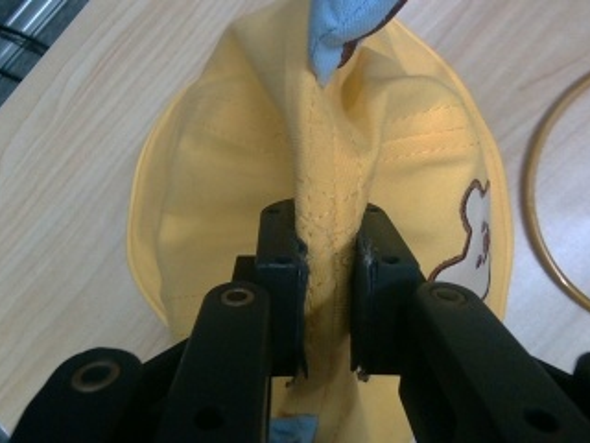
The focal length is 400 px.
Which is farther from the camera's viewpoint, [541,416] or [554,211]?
[554,211]

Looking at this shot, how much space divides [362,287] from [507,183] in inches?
7.49

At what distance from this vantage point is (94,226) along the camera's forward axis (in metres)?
0.265

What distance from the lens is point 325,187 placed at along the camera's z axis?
0.090 metres

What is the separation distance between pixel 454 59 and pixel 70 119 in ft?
0.825

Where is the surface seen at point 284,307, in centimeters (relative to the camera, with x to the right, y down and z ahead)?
(-0.2, 1.7, 8.1)

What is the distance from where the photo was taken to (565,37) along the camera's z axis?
23.3cm

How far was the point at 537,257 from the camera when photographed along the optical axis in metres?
0.231

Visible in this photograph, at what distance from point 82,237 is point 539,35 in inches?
12.23

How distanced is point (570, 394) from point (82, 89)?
30.3cm

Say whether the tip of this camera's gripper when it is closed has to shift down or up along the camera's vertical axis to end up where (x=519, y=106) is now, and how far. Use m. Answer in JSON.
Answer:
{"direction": "up", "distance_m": 0.069}

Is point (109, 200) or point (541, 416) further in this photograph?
point (109, 200)

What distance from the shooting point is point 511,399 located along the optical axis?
0.051m

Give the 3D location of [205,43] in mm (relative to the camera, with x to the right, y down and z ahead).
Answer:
(-59, -116, 259)

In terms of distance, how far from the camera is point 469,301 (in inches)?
2.87

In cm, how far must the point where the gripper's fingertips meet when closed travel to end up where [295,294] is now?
3.4

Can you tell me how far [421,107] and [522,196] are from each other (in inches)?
5.63

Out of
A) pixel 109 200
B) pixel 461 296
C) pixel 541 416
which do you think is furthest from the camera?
pixel 109 200

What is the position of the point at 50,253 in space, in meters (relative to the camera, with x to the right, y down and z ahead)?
(-0.168, 0.022, 0.268)

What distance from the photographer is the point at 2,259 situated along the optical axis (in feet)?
0.893

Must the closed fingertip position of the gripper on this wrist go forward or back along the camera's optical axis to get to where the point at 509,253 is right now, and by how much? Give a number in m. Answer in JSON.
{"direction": "forward", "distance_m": 0.117}

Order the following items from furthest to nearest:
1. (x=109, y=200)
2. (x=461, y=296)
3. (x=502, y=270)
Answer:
(x=109, y=200) > (x=502, y=270) > (x=461, y=296)

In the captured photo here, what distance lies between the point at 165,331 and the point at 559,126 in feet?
0.879

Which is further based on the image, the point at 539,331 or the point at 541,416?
the point at 539,331

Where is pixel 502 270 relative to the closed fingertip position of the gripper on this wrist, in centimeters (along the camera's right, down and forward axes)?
(10.8, 2.5, 11.2)

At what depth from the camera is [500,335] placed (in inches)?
2.52

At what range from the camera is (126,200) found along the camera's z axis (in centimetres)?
26.3
